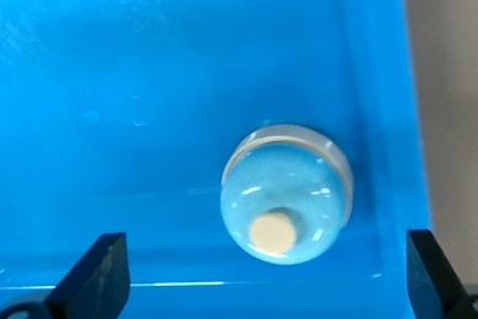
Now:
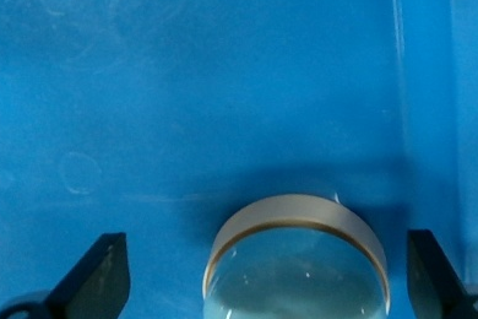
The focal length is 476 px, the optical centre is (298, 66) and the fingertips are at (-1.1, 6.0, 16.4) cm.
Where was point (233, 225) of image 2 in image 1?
[244, 143]
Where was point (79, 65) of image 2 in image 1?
[139, 36]
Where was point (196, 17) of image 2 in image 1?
[212, 2]
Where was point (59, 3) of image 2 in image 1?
out of view
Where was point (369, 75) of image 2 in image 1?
[326, 39]
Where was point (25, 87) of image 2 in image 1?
[105, 52]
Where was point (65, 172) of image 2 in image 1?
[130, 111]
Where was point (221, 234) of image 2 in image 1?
[237, 148]
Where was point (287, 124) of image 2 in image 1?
[276, 73]
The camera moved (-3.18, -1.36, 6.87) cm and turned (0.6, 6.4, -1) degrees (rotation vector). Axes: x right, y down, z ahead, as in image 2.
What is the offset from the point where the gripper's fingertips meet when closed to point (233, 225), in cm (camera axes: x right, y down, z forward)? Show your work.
Match in image 1: (244, 143)
Lens distortion: small
Corrected for the turn = (244, 143) rotated by (-0.6, -6.4, 1) degrees = (188, 148)
Disparity in y = 148 − 225 = -77 px
Pixels from centre = 148 − 66 = 82 px
Depth = (focal length × move down − pixels from centre × move ahead) ÷ disparity = (476 × (-1.36) − 82 × 6.87) ÷ (-77) = (-647.36 − 563.34) ÷ (-77) = -1210.7 ÷ (-77) = 15.7 cm
Right of the camera = (x − centre x) × depth ÷ focal length = (233 − 298) × 15.7 ÷ 476 = -2.1 cm
Down from the camera = (y − centre y) × depth ÷ focal length = (225 − 66) × 15.7 ÷ 476 = 5.2 cm
Offset = (right, down, depth) − fingertips = (-2.1, 5.2, 15.7) − (-1.1, 6.0, 16.4) = (-1.0, -0.8, -0.7) cm
Would closing now pinch that exact spot? yes
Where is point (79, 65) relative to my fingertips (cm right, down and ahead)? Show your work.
Match in image 1: (139, 36)
Lens distortion: small
Corrected for the turn = (139, 36) rotated by (-0.6, -6.4, 1) degrees = (78, 36)
Disparity in y = 36 − 65 = -29 px
Pixels from centre = 36 − 66 = -30 px
Depth = (focal length × move down − pixels from centre × move ahead) ÷ disparity = (476 × (-1.36) − (-30) × 6.87) ÷ (-29) = (-647.36 − (-206.1)) ÷ (-29) = -441.26 ÷ (-29) = 15.2 cm
Right of the camera = (x − centre x) × depth ÷ focal length = (79 − 298) × 15.2 ÷ 476 = -7.0 cm
Down from the camera = (y − centre y) × depth ÷ focal length = (65 − 66) × 15.2 ÷ 476 = 0.0 cm
Offset = (right, down, depth) − fingertips = (-7.0, 0.0, 15.2) − (-1.1, 6.0, 16.4) = (-5.9, -6.0, -1.2) cm
Would closing now pinch that exact spot? no
